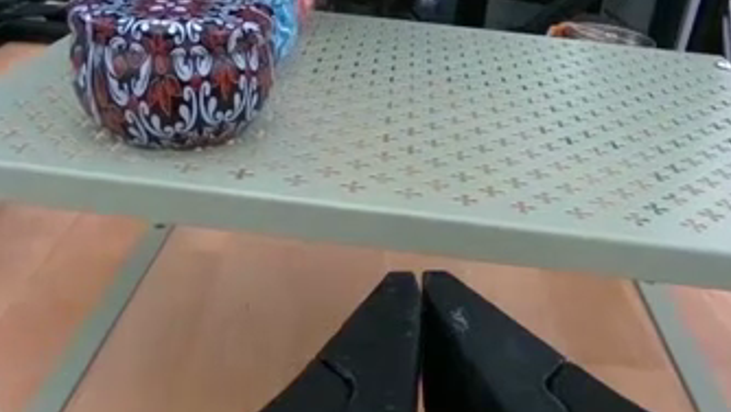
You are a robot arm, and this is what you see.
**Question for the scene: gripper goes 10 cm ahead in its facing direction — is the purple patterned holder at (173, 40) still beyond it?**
no

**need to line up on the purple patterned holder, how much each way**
left 5.5 cm, up 2.6 cm

